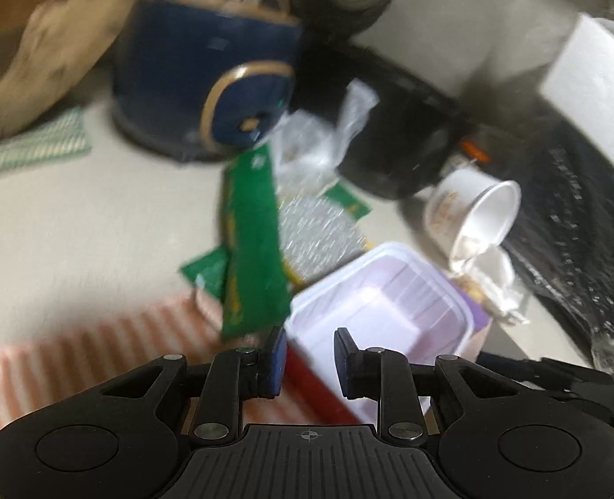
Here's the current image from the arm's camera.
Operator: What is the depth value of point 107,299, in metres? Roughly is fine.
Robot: Point 107,299 sits about 0.21 metres away.
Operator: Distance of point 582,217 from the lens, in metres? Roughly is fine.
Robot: Point 582,217 sits about 0.38 metres away.
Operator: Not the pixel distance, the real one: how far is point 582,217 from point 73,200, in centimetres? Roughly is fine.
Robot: approx 67 centimetres
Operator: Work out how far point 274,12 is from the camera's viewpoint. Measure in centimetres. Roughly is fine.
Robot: Approximately 31 centimetres.
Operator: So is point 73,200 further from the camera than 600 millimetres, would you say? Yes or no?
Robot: No
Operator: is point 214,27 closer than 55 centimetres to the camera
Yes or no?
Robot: Yes
